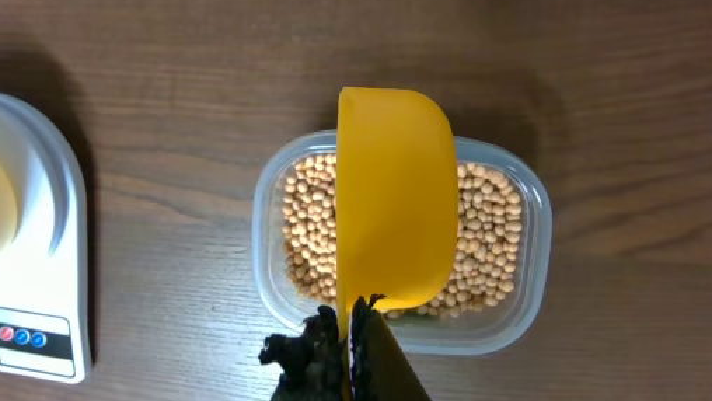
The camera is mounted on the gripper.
Question: Estimate the true distance between point (67, 361) and point (244, 4). (in centimetres) Return JSON.
Answer: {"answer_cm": 30.1}

Question: Tell me if point (244, 4) is beyond 22 cm from the camera. Return JSON.
Answer: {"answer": true}

Question: Determine whether point (178, 173) is positioned farther from the camera than point (316, 196). Return JSON.
Answer: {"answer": true}

Question: From this vantage point, how far off is point (67, 361) in centimetres? Return JSON.
Answer: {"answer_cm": 34.4}

Question: Which is nearest the camera out of point (592, 49) and point (252, 324)? Return JSON.
Answer: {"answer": "point (592, 49)"}

Question: Distance of point (93, 288) from the lens in centimetres? Return JSON.
Answer: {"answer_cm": 34.9}

